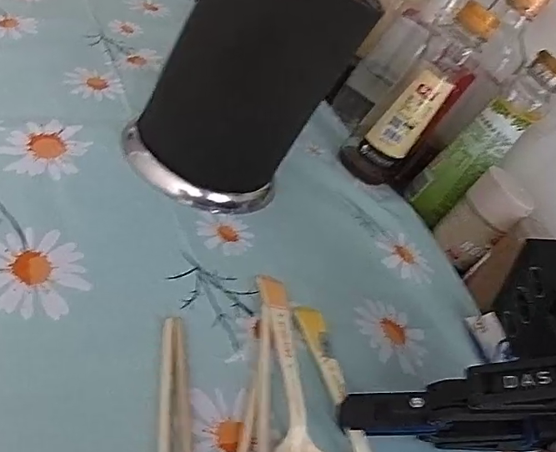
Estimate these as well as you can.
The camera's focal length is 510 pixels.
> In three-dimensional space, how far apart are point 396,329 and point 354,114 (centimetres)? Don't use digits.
twenty-nine centimetres
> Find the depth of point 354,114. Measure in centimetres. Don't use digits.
fifty-six centimetres
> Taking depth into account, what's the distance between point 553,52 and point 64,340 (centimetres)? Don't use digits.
forty-eight centimetres
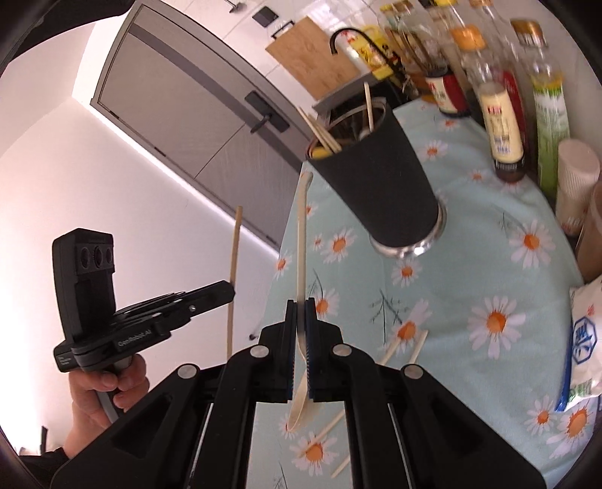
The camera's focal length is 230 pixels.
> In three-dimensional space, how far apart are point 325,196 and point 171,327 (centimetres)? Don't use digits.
forty-two centimetres
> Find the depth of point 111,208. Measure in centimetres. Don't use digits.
one hundred four centimetres
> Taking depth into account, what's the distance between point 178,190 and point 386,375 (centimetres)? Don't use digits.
one hundred seventy centimetres
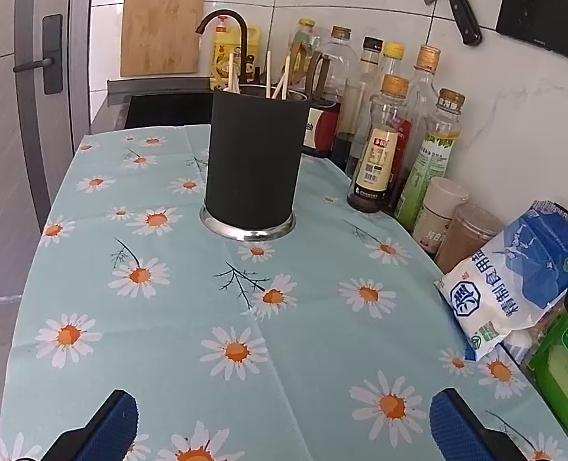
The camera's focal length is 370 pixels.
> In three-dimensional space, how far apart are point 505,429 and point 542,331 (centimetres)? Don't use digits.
twelve centimetres
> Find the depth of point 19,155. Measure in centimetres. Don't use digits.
one hundred seven centimetres
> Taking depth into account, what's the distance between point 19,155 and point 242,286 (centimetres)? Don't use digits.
one hundred twenty-two centimetres
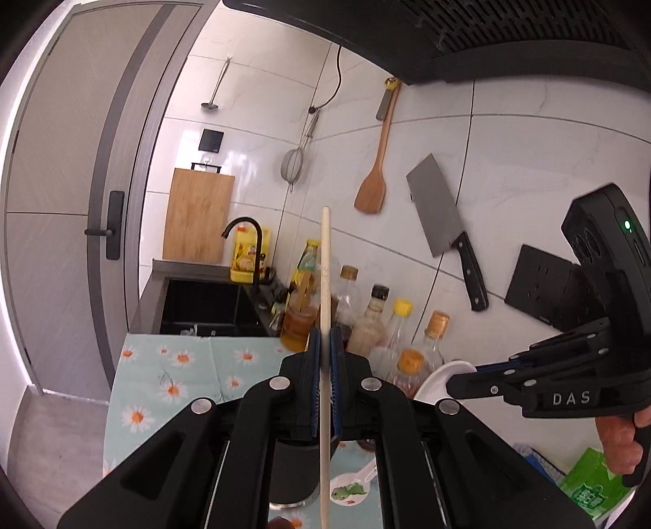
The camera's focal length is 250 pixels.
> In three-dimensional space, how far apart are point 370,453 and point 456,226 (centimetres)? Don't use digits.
forty-one centimetres
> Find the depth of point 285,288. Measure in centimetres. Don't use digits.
eighty-five centimetres
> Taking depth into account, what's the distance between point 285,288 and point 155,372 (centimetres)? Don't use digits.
fifty-three centimetres
